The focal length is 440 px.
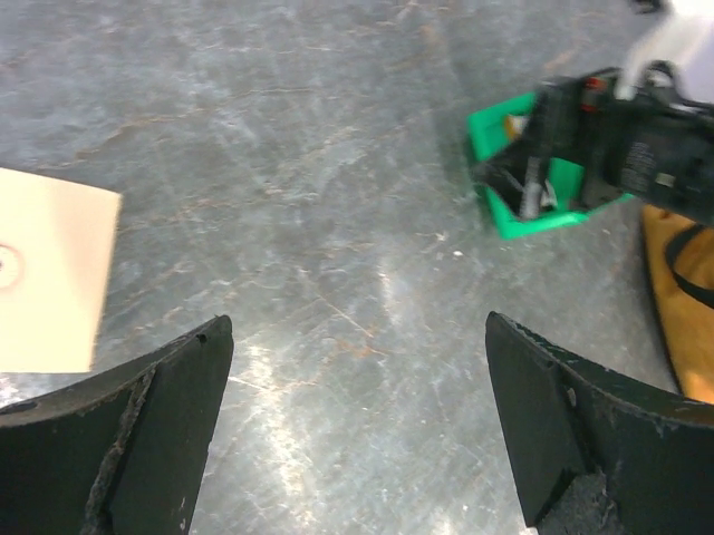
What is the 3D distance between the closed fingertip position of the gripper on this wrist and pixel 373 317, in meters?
0.213

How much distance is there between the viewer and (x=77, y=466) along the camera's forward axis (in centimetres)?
6.8

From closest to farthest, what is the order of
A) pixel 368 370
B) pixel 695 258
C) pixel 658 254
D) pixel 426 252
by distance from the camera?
pixel 368 370 → pixel 426 252 → pixel 695 258 → pixel 658 254

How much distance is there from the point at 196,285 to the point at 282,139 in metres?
0.126

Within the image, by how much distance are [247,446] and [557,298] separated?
0.369 meters

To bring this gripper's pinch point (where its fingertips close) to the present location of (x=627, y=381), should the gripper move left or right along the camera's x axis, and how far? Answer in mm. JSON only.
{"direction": "right", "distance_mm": 56}

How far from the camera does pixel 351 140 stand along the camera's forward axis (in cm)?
36.2

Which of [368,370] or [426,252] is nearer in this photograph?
[368,370]

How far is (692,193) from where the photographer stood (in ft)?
0.824

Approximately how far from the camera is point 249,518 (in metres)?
0.295

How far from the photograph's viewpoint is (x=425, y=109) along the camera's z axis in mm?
408

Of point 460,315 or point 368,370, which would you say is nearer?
point 368,370

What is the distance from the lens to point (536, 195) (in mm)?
311

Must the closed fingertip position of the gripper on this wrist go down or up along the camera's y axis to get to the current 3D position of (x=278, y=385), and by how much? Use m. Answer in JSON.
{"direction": "down", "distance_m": 0.064}

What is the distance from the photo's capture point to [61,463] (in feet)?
0.210

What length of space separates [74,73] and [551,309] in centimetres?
47.5

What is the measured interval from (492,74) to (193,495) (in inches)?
18.74

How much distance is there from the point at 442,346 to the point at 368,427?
0.329ft

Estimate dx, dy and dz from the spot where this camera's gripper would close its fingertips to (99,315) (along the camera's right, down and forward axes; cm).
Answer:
(-15.2, 0.8, 10.3)

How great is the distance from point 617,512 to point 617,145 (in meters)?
0.268

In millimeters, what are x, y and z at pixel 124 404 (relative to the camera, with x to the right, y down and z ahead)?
(-44, 25, 81)

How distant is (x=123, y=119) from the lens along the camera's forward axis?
27.2 centimetres

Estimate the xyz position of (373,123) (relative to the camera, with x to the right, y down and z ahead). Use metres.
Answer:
(0.008, -0.125, 0.375)

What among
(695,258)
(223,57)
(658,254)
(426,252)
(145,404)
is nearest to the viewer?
(145,404)

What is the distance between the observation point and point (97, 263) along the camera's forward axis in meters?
0.248

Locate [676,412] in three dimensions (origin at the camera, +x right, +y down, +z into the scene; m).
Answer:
(0.049, 0.022, 0.067)
